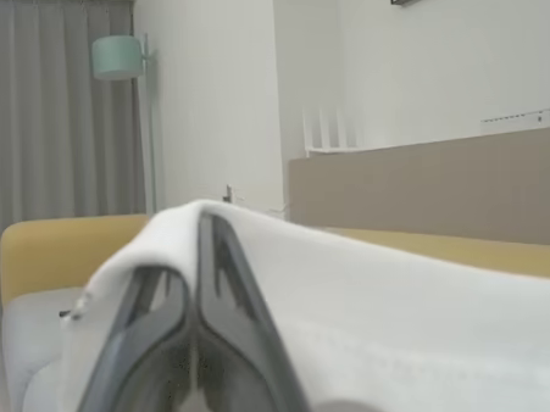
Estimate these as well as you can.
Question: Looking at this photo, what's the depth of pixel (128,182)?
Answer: Its depth is about 3.82 m.

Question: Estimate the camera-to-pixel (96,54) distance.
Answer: Its depth is about 3.21 m.

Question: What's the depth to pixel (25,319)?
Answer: The camera is 2.08 m from pixel (25,319).

